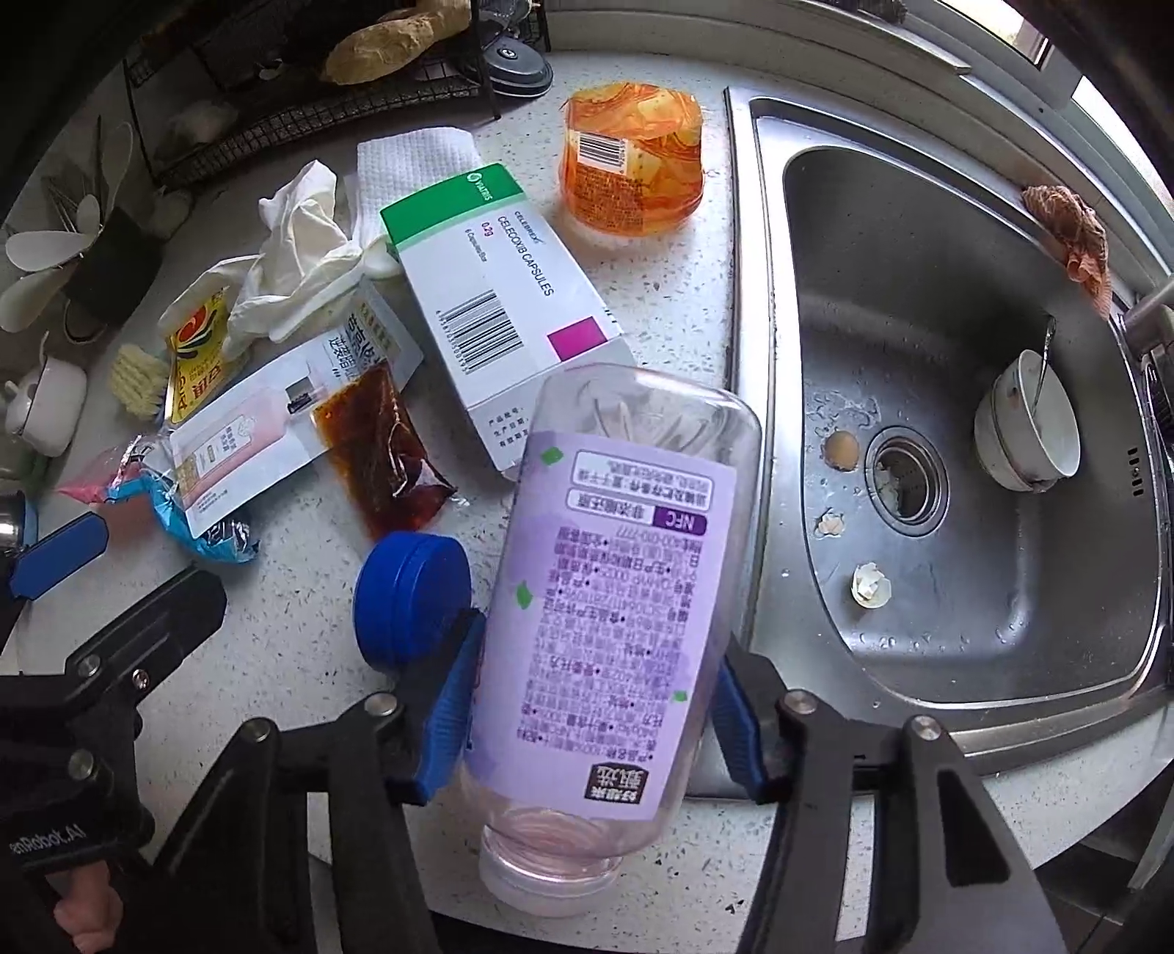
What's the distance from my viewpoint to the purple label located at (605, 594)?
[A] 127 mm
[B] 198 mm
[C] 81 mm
C

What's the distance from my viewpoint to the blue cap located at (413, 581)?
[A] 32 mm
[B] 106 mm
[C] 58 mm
B

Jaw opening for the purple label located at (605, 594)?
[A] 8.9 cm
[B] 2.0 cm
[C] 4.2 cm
C

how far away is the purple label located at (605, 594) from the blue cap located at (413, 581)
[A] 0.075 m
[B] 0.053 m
B

